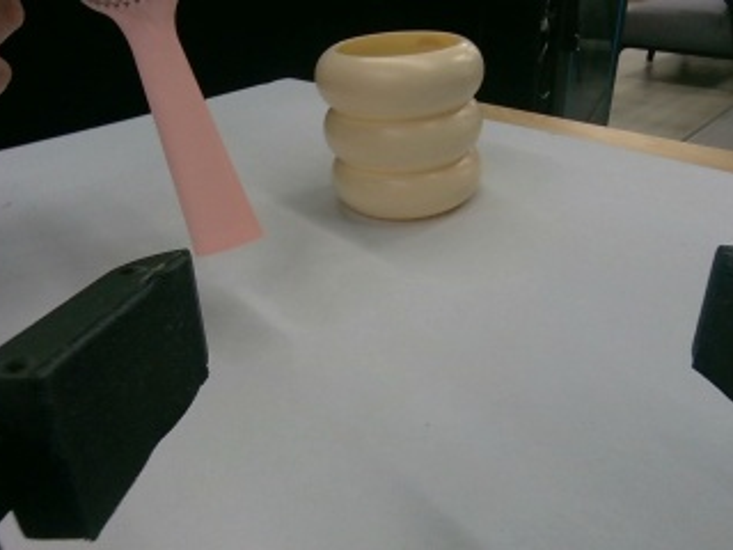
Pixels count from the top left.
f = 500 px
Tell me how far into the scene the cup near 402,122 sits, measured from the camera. 287 millimeters
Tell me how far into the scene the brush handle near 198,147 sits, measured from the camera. 222 millimeters
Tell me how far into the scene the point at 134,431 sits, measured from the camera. 74 millimeters
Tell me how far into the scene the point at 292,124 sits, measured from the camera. 522 millimeters
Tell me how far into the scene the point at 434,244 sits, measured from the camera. 297 millimeters
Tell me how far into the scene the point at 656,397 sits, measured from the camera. 184 millimeters
